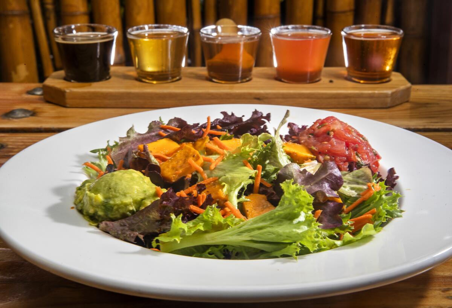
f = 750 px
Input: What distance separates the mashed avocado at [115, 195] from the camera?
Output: Approximately 53.6 cm
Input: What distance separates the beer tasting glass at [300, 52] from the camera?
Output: Approximately 82.2 cm
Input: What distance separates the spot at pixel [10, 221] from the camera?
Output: Approximately 50.6 cm
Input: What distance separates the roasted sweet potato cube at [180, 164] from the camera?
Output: Approximately 56.7 cm
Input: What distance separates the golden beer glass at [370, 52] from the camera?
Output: Approximately 82.0 cm
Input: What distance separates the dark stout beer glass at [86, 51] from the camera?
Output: Approximately 81.9 cm
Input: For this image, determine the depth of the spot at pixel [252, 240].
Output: Approximately 50.6 cm
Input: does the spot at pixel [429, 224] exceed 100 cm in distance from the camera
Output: No
